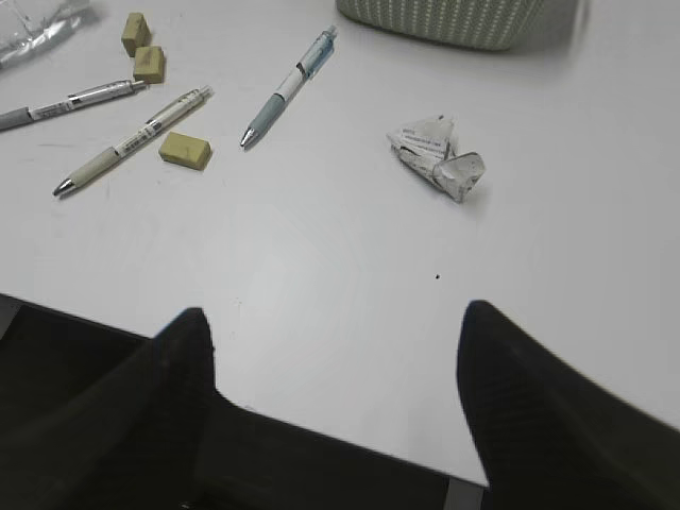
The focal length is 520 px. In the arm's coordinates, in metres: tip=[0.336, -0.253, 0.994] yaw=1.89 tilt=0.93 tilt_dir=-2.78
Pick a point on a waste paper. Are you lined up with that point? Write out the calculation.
Waste paper: at (437, 157)
Spot straight below the gripper: (353, 454)
Error right in the picture ≈ 0.068 m
Error up in the picture ≈ 0.197 m
Picture right, in the arm's axes = (cos(yaw), sin(yaw)) = (cos(1.89), sin(1.89)) = (-0.314, 0.949)
Picture up, in the arm's axes = (-sin(yaw), cos(yaw)) = (-0.949, -0.314)
Move = error right · picture right + error up · picture up = 0.068 · (-0.314, 0.949) + 0.197 · (-0.949, -0.314) = (-0.208, 0.003) m
New position = tip + move = (0.336, -0.253) + (-0.208, 0.003) = (0.128, -0.250) m
Distance to move = √((-0.208)² + 0.003²) = 0.208 m
Lined up (within 0.02 m)? 0.208 ≥ 0.02, so no
